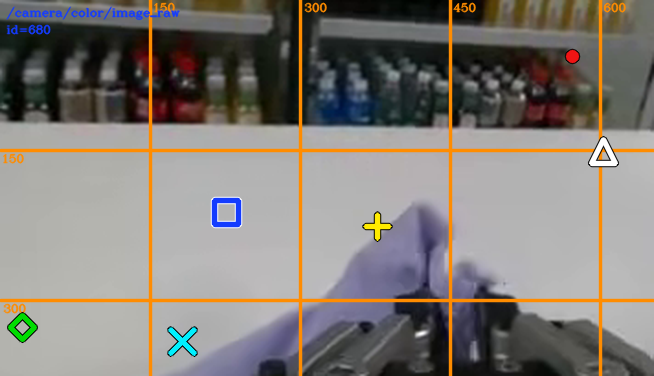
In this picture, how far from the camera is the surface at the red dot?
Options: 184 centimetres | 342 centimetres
184 centimetres
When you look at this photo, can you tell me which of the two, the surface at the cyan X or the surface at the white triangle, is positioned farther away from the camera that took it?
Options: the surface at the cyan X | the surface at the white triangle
the surface at the white triangle
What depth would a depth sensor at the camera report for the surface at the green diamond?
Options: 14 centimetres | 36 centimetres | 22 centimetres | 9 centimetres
36 centimetres
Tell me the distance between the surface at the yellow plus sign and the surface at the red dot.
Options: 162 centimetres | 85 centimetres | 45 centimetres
162 centimetres
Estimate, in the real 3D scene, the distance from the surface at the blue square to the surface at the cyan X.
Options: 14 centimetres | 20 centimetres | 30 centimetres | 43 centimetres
14 centimetres
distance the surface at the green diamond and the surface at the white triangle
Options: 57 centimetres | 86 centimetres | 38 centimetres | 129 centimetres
57 centimetres
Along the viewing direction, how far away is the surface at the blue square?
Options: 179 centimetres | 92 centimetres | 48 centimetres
48 centimetres
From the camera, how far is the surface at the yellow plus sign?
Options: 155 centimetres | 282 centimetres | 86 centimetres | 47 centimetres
47 centimetres
